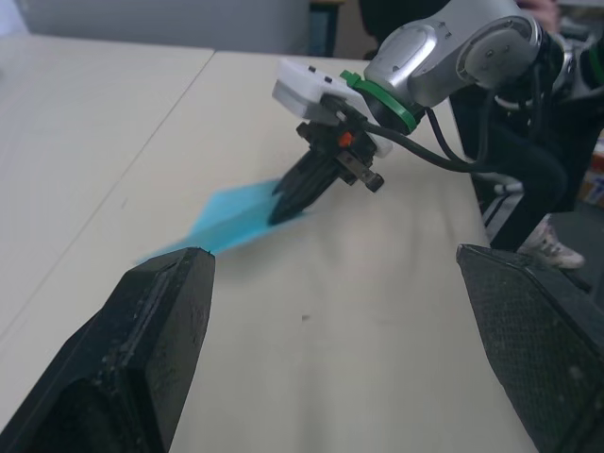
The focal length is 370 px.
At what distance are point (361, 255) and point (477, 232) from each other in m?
0.11

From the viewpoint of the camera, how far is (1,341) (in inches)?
9.90

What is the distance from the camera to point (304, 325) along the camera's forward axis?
0.856 ft

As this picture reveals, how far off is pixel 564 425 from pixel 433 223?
28.2cm

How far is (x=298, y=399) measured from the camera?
0.746ft

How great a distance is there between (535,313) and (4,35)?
0.93m

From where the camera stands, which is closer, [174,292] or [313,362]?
[174,292]

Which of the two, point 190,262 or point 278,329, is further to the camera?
point 278,329

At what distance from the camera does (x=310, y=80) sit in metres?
0.22

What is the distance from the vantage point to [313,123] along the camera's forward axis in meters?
0.26

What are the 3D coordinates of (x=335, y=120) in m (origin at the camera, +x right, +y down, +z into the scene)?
(0.022, -0.070, 0.247)

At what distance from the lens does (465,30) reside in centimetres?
24.5

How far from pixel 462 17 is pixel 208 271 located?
0.25m

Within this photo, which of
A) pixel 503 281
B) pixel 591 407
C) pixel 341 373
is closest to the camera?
pixel 591 407

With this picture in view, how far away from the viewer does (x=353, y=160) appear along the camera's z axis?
266 millimetres

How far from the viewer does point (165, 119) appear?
45.1cm

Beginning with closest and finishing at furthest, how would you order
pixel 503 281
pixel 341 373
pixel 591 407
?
pixel 591 407 < pixel 503 281 < pixel 341 373

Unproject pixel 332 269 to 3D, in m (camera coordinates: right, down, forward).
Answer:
(0.024, 0.035, 0.294)

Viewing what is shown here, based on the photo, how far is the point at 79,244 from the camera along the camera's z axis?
0.31 meters

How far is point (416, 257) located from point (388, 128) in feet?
0.37

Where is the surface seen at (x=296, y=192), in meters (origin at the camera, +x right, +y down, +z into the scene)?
(-0.004, -0.025, 0.283)

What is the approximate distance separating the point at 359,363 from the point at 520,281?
0.613 ft
